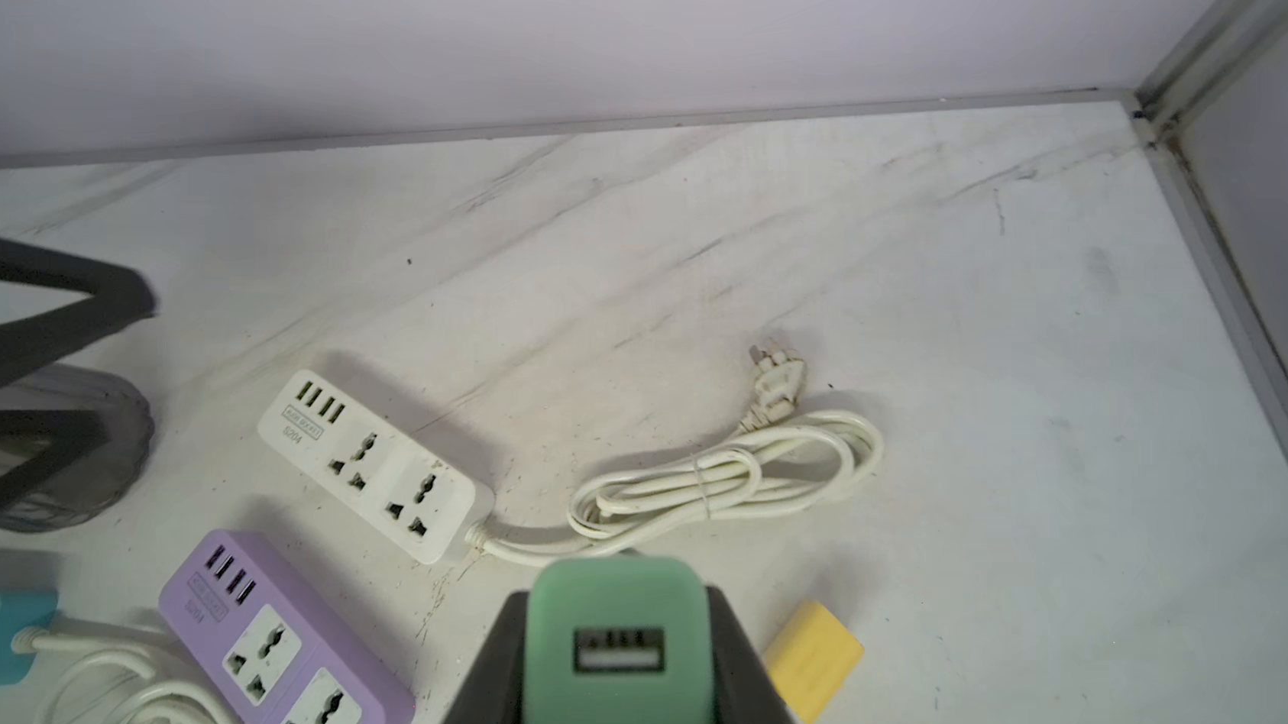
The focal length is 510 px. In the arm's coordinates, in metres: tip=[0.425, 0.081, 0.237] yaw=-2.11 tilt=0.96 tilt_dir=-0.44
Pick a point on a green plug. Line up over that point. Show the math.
Green plug: at (620, 678)
Spot straight below the gripper: (615, 622)
Gap right in the image ≈ 0.004 m
Gap up in the image ≈ -0.007 m
Image right, in the arm's axes = (cos(yaw), sin(yaw)) = (cos(-2.11), sin(-2.11)) = (-0.513, -0.858)
Image up, in the arm's axes = (-sin(yaw), cos(yaw)) = (0.858, -0.513)
Move = gap right × image right + gap up × image up = 0.004 × (-0.513, -0.858) + (-0.007) × (0.858, -0.513) = (-0.008, 0.000) m
New position = tip + move = (0.425, 0.081) + (-0.008, 0.000) = (0.417, 0.081) m
Length of the move = √((-0.008)² + 0.000²) = 0.008 m
Already lined up (within 0.02 m)? 0.008 < 0.02, so yes
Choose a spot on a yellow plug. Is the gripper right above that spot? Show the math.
Yellow plug: at (811, 660)
Spot straight below the gripper: (615, 622)
Gap right in the image ≈ 0.066 m
Gap up in the image ≈ -0.013 m
Image right, in the arm's axes = (cos(yaw), sin(yaw)) = (cos(-2.11), sin(-2.11)) = (-0.513, -0.858)
Image up, in the arm's axes = (-sin(yaw), cos(yaw)) = (0.858, -0.513)
Move = gap right × image right + gap up × image up = 0.066 × (-0.513, -0.858) + (-0.013) × (0.858, -0.513) = (-0.045, -0.050) m
New position = tip + move = (0.425, 0.081) + (-0.045, -0.050) = (0.380, 0.031) m
Length of the move = √((-0.045)² + (-0.050)²) = 0.067 m
Lined up (within 0.02 m)? 0.067 ≥ 0.02, so no
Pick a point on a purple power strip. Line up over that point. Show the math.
Purple power strip: at (283, 672)
Spot straight below the gripper: (615, 622)
Gap right in the image ≈ -0.205 m
Gap up in the image ≈ -0.022 m
Image right, in the arm's axes = (cos(yaw), sin(yaw)) = (cos(-2.11), sin(-2.11)) = (-0.513, -0.858)
Image up, in the arm's axes = (-sin(yaw), cos(yaw)) = (0.858, -0.513)
Move = gap right × image right + gap up × image up = -0.205 × (-0.513, -0.858) + (-0.022) × (0.858, -0.513) = (0.086, 0.187) m
New position = tip + move = (0.425, 0.081) + (0.086, 0.187) = (0.511, 0.268) m
Length of the move = √(0.086² + 0.187²) = 0.206 m
Already lined up (within 0.02 m)? 0.206 ≥ 0.02, so no
